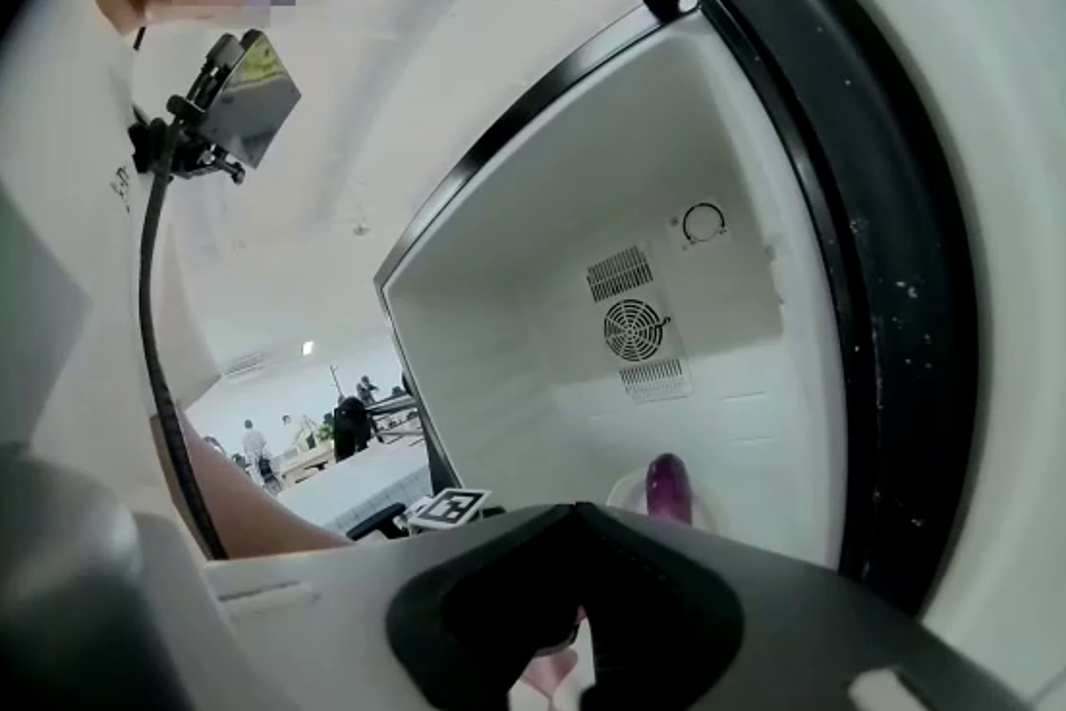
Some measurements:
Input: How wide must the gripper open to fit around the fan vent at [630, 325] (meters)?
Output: My estimate is 0.076 meters.
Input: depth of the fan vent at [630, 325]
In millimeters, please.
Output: Its depth is about 368 millimeters.
